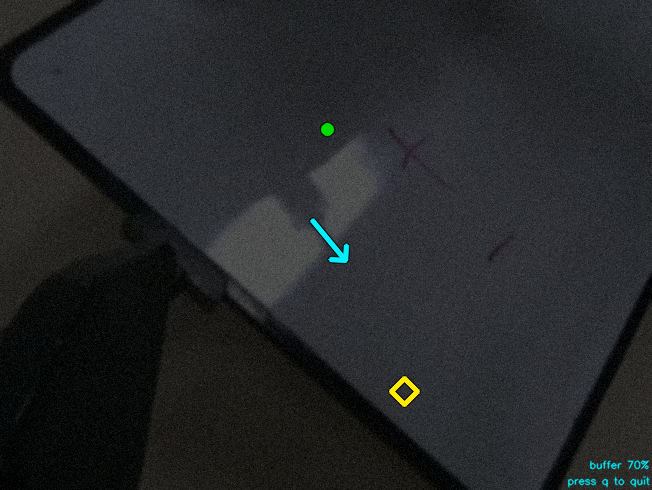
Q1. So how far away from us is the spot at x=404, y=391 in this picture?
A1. 8.4 inches.

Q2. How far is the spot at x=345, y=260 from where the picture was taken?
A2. 8.7 inches.

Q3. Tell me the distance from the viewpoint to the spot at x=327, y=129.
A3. 9.2 inches.

